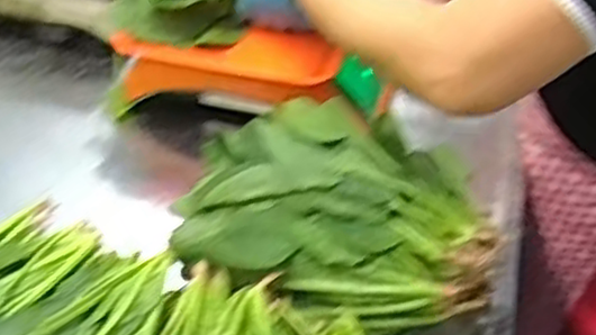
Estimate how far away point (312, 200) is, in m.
0.66
